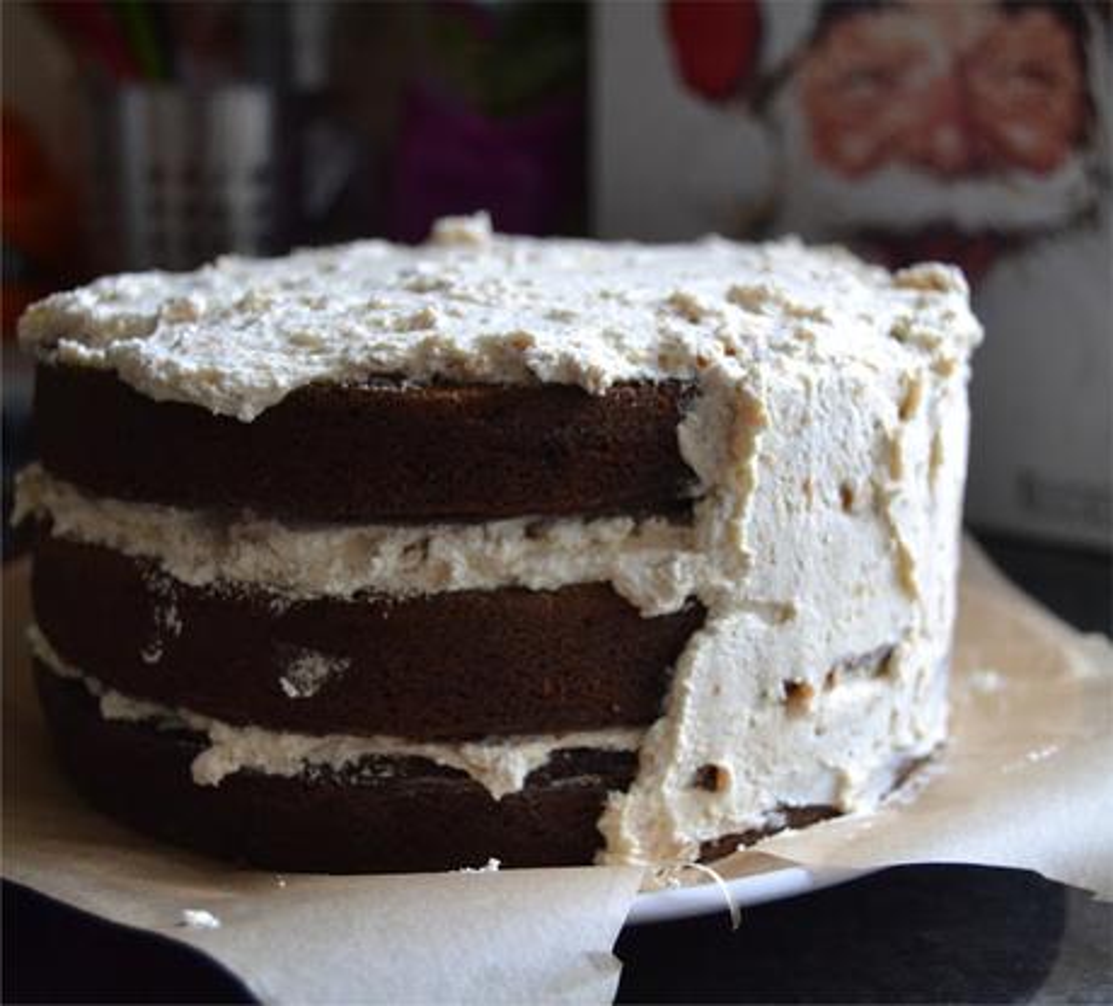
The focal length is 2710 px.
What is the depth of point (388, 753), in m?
0.600
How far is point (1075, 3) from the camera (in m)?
0.822
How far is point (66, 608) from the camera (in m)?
0.641
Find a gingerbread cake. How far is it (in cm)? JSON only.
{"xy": [497, 542], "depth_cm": 58.6}
